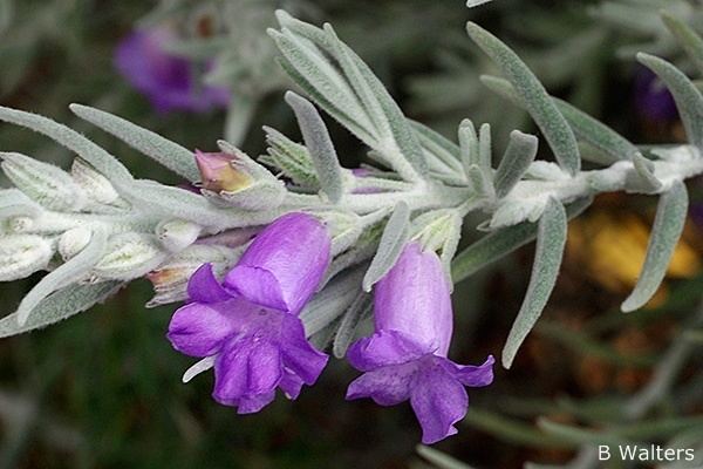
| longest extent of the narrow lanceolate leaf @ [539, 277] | 2 cm |
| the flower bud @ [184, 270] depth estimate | 20 cm |
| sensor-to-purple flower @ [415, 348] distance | 19 cm |
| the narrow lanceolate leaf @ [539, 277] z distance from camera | 21 cm |
